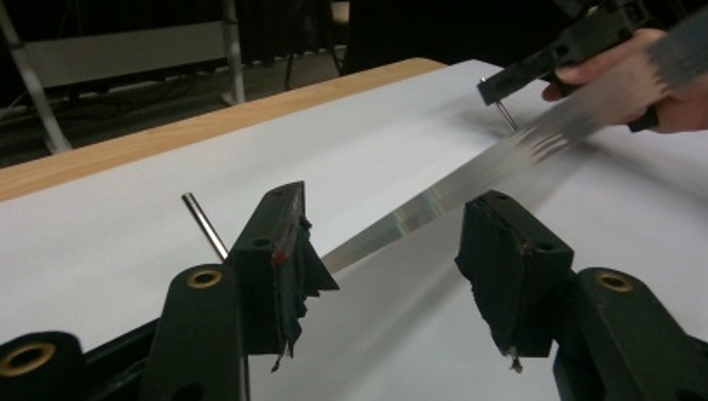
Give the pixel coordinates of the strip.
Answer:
(467, 181)

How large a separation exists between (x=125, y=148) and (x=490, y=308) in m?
0.375

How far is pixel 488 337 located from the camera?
7.80 inches

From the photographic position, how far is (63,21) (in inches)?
59.58

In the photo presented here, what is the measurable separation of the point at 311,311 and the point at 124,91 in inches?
84.52

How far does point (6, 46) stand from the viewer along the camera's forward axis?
1167mm

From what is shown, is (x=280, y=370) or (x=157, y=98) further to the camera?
(x=157, y=98)

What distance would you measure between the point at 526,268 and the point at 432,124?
0.354 m

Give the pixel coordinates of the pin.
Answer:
(203, 223)

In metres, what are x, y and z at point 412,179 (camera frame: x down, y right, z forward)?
(-0.017, 0.049, 0.317)

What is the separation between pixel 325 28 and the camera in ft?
5.848

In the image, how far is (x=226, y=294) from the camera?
0.215 feet

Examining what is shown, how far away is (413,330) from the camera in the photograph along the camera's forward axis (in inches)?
7.79

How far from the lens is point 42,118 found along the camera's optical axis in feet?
4.309

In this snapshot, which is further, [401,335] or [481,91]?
[481,91]

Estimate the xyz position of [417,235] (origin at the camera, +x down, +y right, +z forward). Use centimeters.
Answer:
(2.4, 4.3, 25.9)

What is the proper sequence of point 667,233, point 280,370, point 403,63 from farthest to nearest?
point 403,63 → point 667,233 → point 280,370

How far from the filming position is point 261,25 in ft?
7.264

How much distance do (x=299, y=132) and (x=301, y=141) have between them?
0.73 inches
